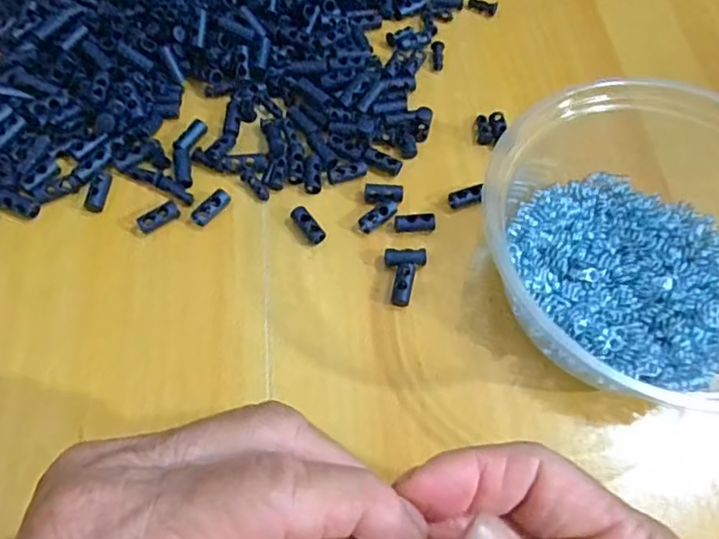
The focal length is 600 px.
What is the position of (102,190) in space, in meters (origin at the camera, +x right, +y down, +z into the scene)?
(-0.116, -0.036, 0.276)

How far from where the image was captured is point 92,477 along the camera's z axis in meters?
0.138

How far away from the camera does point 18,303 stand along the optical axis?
252mm

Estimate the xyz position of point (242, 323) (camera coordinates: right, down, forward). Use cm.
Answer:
(-4.9, 2.3, 25.4)

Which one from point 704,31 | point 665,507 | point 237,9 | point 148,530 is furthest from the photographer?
point 704,31

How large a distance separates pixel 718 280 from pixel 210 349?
21.0cm

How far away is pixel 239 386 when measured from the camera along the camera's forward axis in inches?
9.48

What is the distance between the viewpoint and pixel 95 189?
27.5 centimetres

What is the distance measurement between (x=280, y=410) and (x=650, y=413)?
0.161 m

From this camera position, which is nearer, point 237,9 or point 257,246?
point 257,246

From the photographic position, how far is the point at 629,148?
0.307m

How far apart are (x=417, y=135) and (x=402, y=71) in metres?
0.042

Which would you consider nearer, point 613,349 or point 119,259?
point 613,349

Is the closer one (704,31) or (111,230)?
(111,230)

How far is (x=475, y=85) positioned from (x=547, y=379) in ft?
0.538

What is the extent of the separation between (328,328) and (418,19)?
7.48 inches

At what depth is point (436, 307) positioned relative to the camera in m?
0.259

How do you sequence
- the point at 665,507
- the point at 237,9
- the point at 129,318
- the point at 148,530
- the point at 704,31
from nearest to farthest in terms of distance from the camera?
the point at 148,530 → the point at 665,507 → the point at 129,318 → the point at 237,9 → the point at 704,31

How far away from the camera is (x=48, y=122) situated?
28.2 cm

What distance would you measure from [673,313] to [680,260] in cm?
2.6

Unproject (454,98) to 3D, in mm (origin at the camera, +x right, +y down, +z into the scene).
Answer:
(50, -90, 315)

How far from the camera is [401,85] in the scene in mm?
311

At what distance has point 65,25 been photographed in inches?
12.00
